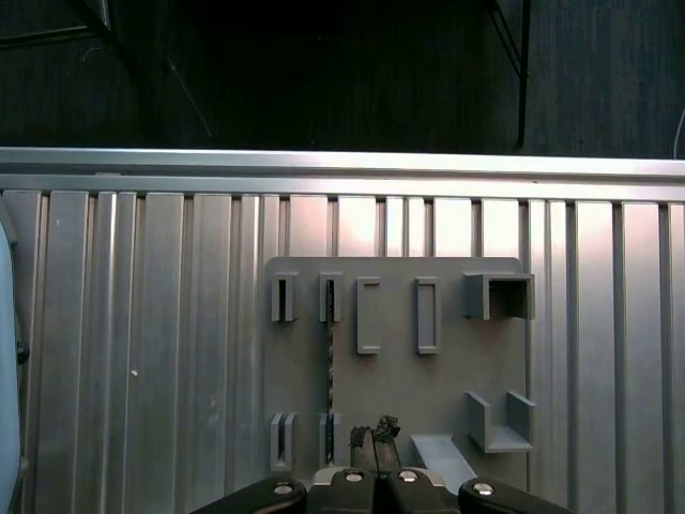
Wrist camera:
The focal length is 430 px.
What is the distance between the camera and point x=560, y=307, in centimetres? 34.9 cm
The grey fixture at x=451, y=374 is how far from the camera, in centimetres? 33.8 cm
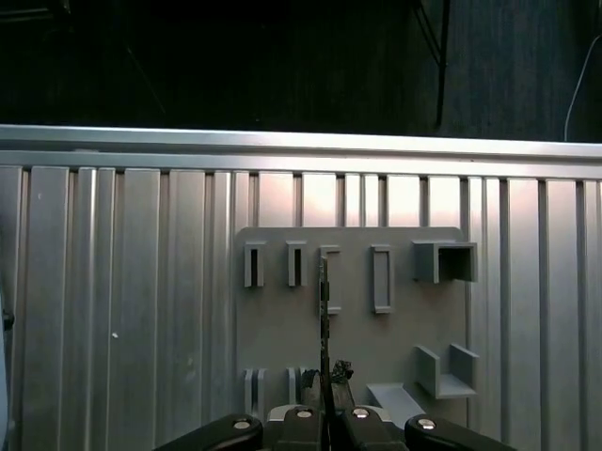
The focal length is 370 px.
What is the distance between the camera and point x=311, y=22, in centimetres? 119.9 cm
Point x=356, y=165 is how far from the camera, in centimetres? 34.6 cm
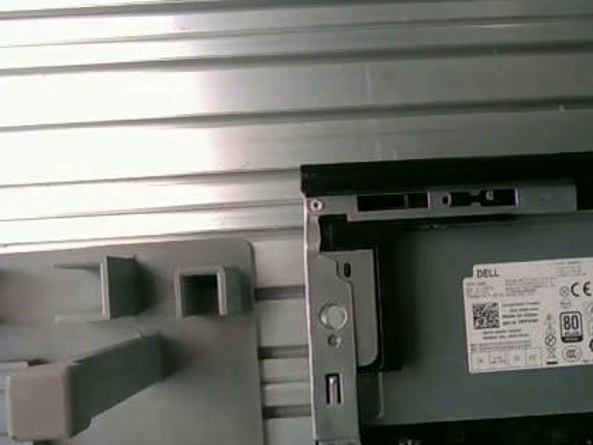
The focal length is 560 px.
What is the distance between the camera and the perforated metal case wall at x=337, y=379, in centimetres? 20.2 cm
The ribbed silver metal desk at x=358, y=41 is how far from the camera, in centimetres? 38.9 cm
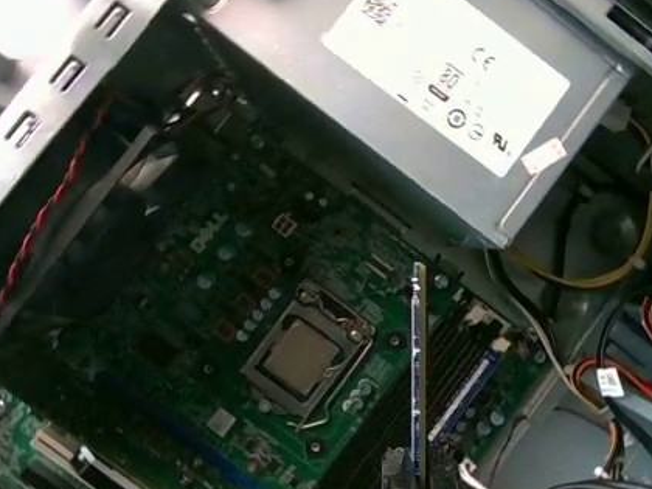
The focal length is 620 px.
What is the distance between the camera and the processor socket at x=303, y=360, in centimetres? 34.8 cm
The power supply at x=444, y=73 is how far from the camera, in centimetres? 21.0 cm
